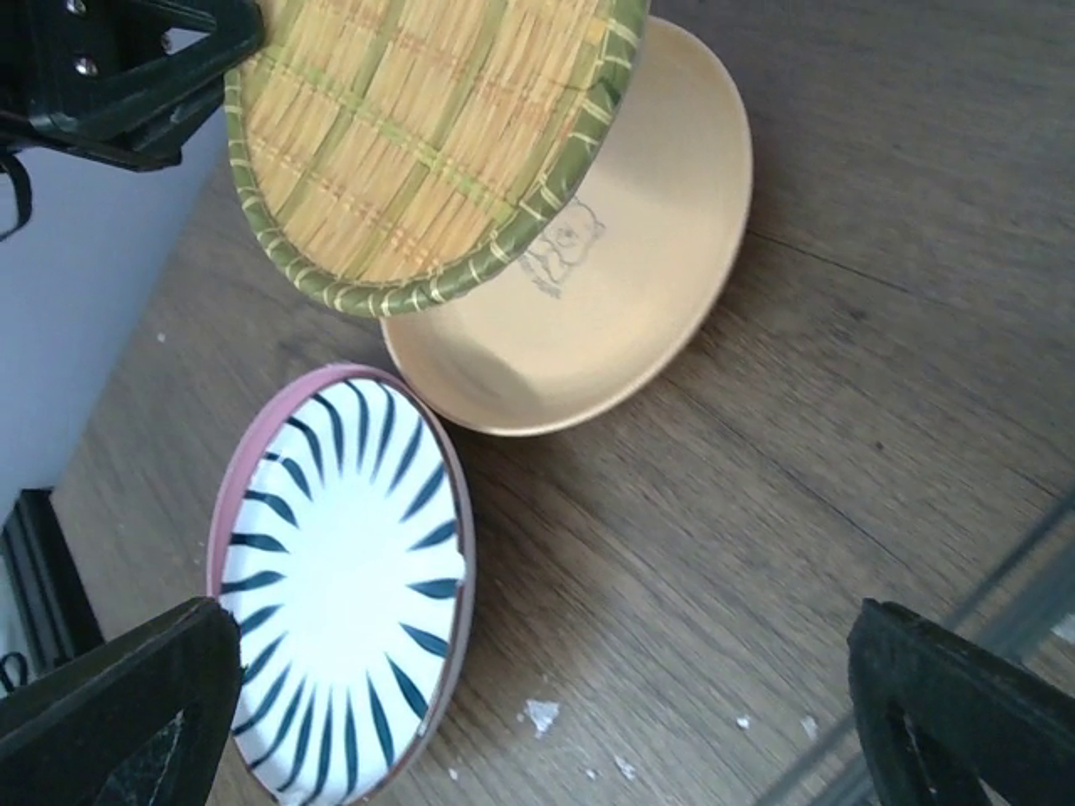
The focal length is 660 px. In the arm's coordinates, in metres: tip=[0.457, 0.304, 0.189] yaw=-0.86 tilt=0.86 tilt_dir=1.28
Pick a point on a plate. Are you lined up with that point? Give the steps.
Plate: pixel (561, 336)
Going straight down, the gripper lands at: (796, 602)
Gap right in the picture ≈ -0.094 m
Gap up in the picture ≈ 0.118 m
Picture right, in the arm's axes = (cos(yaw), sin(yaw)) = (cos(-0.86), sin(-0.86)) = (0.652, -0.758)
Picture up, in the arm's axes = (-sin(yaw), cos(yaw)) = (0.758, 0.652)
Move = gap right × picture right + gap up × picture up = -0.094 × (0.652, -0.758) + 0.118 × (0.758, 0.652) = (0.028, 0.148) m
New position = tip + move = (0.457, 0.304) + (0.028, 0.148) = (0.485, 0.452) m
Distance to move = √(0.028² + 0.148²) = 0.151 m
Lined up (within 0.02 m)? 0.151 ≥ 0.02, so no
